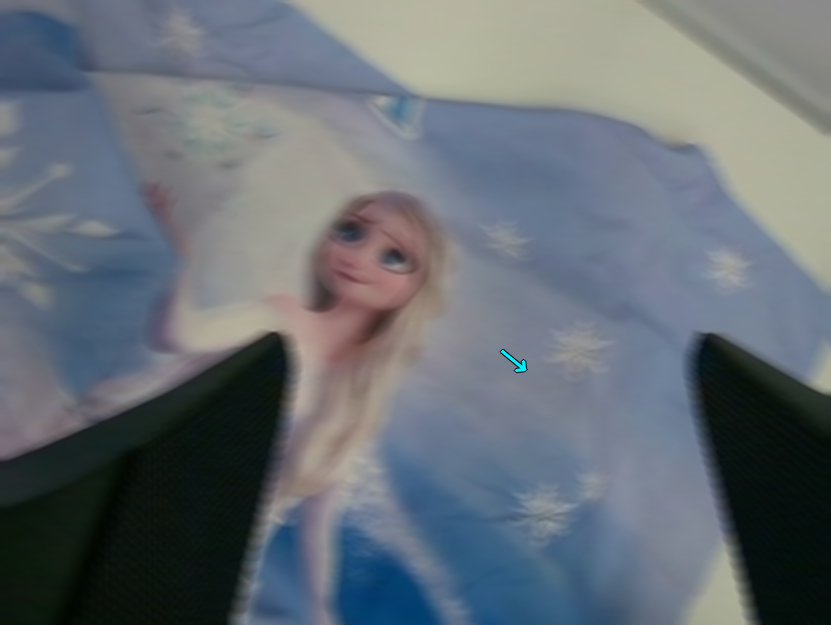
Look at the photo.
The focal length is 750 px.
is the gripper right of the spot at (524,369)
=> no
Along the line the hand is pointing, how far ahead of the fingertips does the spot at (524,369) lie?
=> About 19.0 centimeters, forward only.
